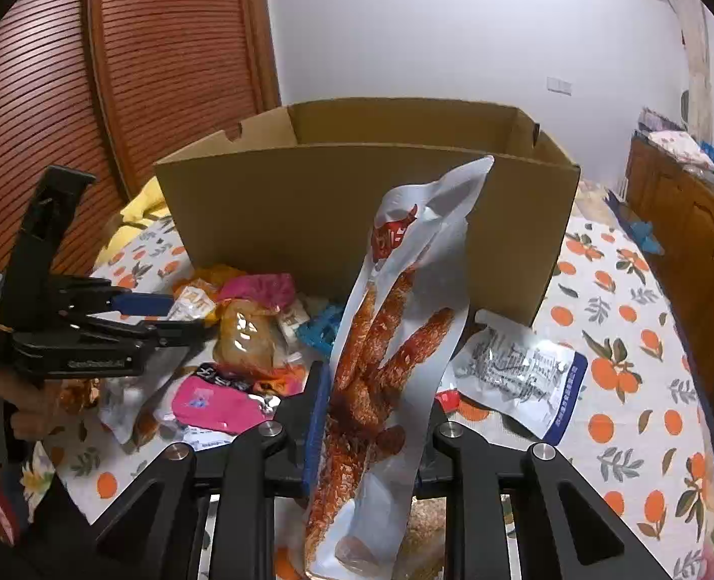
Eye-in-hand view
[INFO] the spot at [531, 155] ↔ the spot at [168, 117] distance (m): 0.992
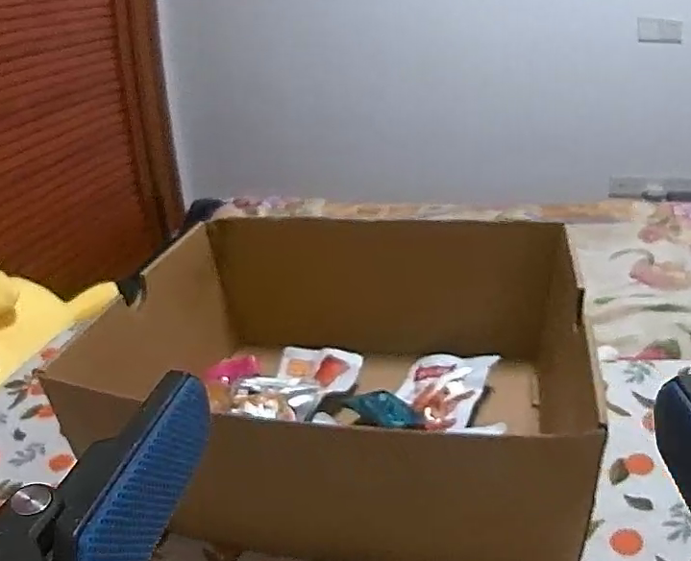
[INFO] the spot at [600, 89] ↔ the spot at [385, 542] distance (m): 1.991
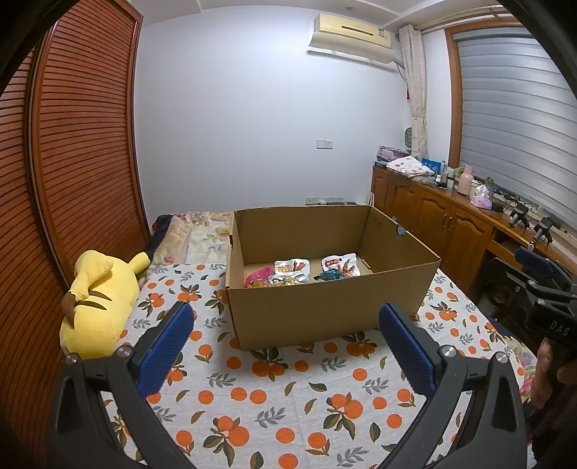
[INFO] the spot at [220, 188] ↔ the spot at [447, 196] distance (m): 1.965
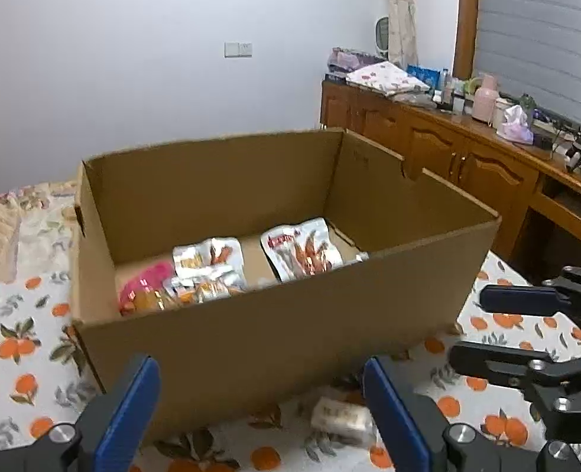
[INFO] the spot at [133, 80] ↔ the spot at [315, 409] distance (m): 1.972
